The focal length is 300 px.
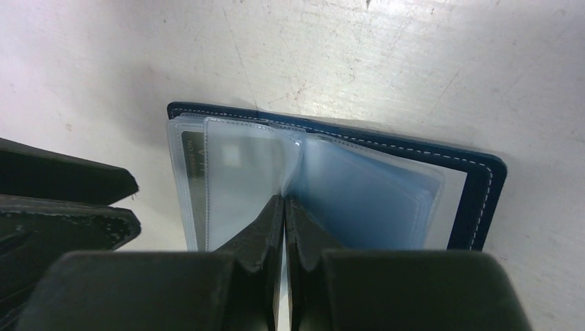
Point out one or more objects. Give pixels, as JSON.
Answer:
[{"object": "clear sleeves", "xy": [241, 180]}]

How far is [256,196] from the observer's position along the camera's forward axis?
0.507ft

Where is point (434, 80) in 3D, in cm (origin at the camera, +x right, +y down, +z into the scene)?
(5.0, -2.9, 10.3)

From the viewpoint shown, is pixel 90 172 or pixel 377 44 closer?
pixel 377 44

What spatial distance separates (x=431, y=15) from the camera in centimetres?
9.6

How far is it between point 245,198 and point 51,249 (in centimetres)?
8.2

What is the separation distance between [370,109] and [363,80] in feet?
0.04

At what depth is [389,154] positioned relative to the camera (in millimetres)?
119

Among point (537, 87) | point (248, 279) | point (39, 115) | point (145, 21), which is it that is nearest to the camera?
point (248, 279)

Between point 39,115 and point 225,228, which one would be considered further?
point 39,115

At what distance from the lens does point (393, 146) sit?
0.383ft

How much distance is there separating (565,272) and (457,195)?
44 millimetres

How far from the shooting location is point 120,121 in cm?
20.7

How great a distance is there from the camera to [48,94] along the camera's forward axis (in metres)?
0.25

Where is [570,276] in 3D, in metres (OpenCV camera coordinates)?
(0.097, 0.039, 0.103)

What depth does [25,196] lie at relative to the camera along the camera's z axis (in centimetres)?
13.3

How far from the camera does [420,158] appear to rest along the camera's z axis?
0.11 m
